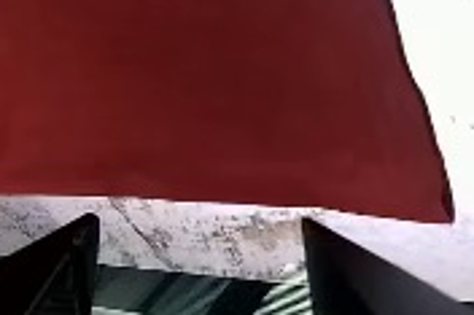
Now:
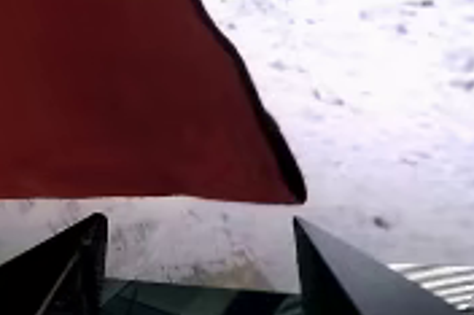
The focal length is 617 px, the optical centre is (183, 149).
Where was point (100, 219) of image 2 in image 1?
on the gripper
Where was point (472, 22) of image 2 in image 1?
out of view
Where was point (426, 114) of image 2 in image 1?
out of view
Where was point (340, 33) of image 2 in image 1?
out of view
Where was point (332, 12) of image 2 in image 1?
out of view
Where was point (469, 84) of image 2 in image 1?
out of view
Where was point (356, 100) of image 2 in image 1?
out of view
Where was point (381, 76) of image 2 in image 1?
out of view
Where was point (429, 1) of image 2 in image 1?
out of view
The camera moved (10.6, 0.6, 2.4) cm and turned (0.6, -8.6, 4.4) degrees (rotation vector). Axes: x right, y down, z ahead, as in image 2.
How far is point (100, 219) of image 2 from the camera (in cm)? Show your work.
Match in image 1: it moves with the camera, so can't triangulate
Estimated depth ≈ 16.0 cm
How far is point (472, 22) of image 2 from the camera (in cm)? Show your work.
Match in image 1: out of view, so can't triangulate
Estimated depth ≈ 15.5 cm
